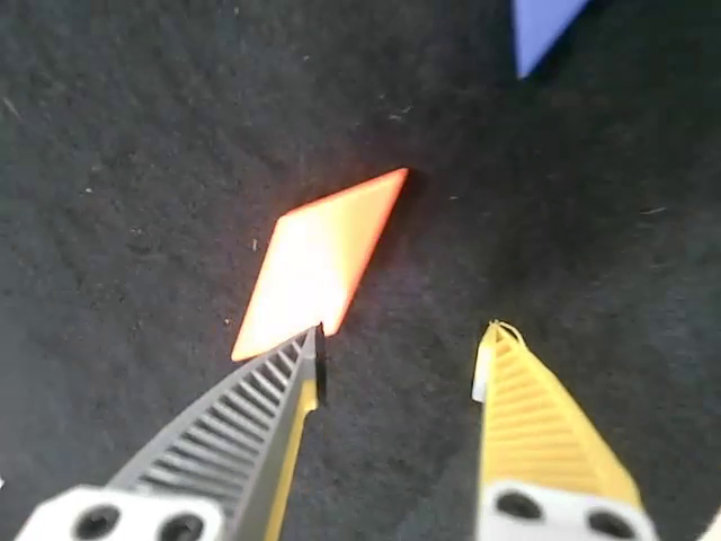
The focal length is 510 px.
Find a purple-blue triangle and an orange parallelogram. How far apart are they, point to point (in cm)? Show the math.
Purple-blue triangle: pixel (542, 28), depth ~ 11.1 cm
Orange parallelogram: pixel (320, 258), depth ~ 14.6 cm
Gap across the image ~ 7.0 cm
Depth gap = 14.6 - 11.1 = 3.5 cm
Distance = sqrt(gap across the image**2 + depth gap**2) = sqrt(7.0**2 + 3.5**2) = 7.8 cm
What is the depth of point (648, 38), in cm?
11.0
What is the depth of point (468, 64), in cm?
12.2
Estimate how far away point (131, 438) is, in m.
0.199
